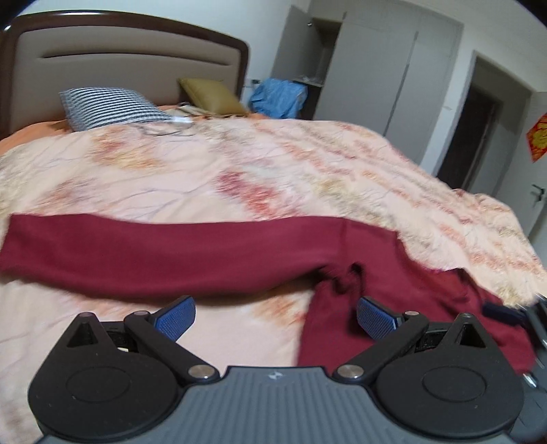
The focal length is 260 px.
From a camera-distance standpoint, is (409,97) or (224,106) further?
(409,97)

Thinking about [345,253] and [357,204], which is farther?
[357,204]

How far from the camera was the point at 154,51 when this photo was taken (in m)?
1.026

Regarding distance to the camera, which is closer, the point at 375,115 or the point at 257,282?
the point at 257,282

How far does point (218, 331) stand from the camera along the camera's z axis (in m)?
0.202

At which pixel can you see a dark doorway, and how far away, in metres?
(468, 137), 2.965 metres

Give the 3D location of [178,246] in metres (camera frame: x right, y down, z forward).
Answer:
(-0.107, 0.010, 0.264)

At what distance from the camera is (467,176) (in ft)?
10.533

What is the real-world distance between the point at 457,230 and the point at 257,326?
0.723m

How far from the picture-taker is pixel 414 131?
2.239 meters

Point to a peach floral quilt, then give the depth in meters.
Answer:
(239, 177), 0.497 meters

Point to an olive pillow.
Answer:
[212,95]

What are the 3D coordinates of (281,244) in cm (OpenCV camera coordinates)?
(0.6, 0.8, 30.2)

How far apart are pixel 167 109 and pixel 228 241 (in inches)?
50.47

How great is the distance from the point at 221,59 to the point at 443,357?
198.0 cm

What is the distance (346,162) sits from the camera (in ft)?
2.808

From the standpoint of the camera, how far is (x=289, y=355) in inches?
7.97

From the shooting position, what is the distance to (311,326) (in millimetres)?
222

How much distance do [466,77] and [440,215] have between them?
2.377 meters

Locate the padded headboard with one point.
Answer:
(129,71)

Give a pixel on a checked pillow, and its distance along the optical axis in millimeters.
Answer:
(109, 107), 692 millimeters

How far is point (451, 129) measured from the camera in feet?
6.694
